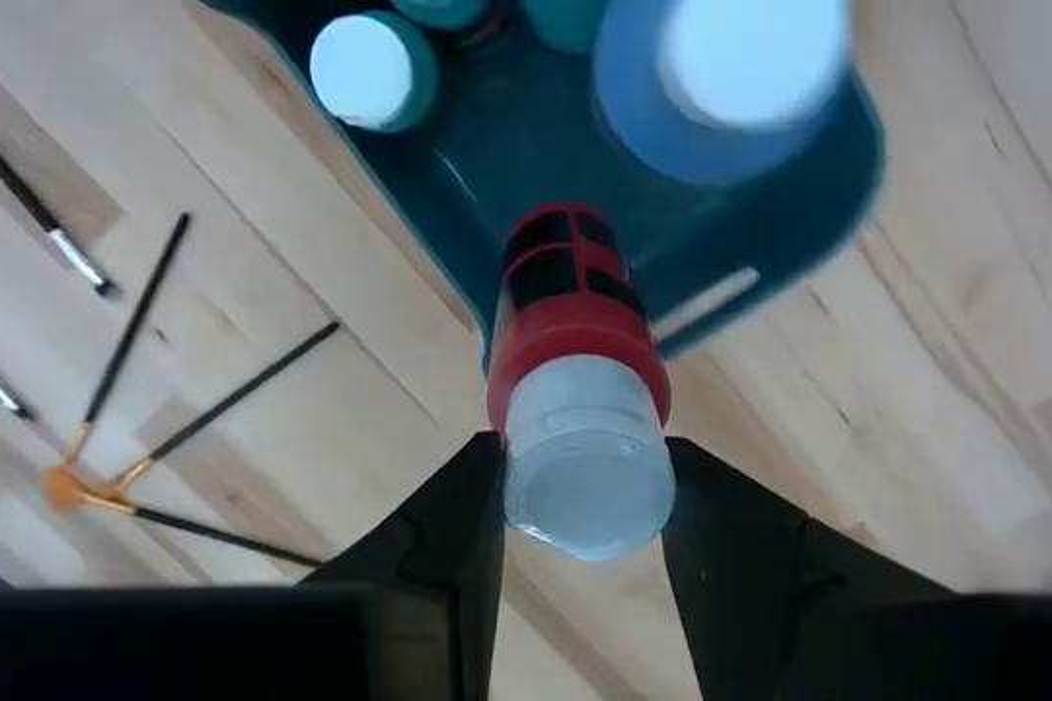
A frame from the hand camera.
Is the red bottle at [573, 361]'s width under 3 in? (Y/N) Y
